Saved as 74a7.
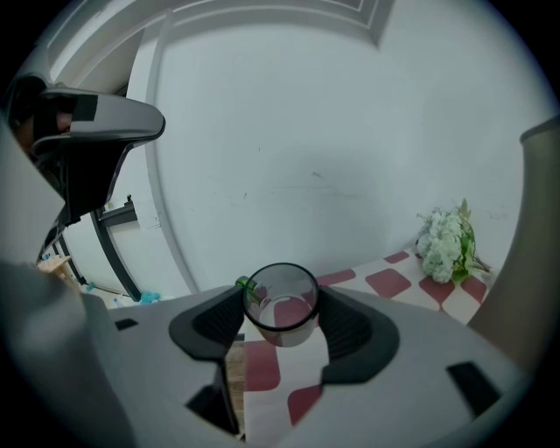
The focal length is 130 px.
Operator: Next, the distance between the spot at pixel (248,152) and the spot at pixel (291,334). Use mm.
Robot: 421 millimeters.
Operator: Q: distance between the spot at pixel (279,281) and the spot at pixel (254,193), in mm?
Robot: 343 millimeters.
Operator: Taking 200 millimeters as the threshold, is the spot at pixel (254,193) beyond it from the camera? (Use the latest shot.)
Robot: Yep.
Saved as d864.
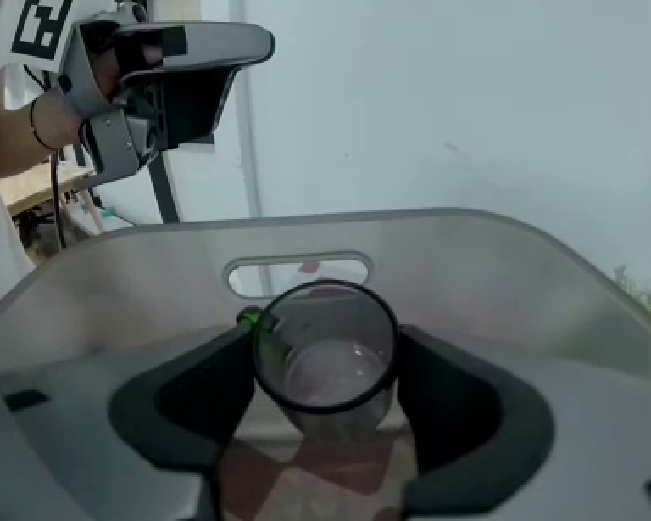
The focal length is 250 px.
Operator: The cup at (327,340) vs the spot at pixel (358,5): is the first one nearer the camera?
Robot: Yep.
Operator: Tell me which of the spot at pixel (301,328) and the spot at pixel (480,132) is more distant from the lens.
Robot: The spot at pixel (480,132).
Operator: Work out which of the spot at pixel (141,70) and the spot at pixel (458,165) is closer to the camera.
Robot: The spot at pixel (141,70).
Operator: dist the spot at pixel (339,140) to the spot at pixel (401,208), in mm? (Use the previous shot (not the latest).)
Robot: 431 millimeters.
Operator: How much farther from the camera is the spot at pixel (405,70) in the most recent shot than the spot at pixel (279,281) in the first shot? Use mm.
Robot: 300 millimeters.
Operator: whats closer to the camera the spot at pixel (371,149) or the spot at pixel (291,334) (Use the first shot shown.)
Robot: The spot at pixel (291,334).
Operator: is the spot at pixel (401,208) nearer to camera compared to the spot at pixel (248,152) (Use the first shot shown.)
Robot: Nope.
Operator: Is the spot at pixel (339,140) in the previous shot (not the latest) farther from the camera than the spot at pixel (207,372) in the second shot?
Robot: Yep.
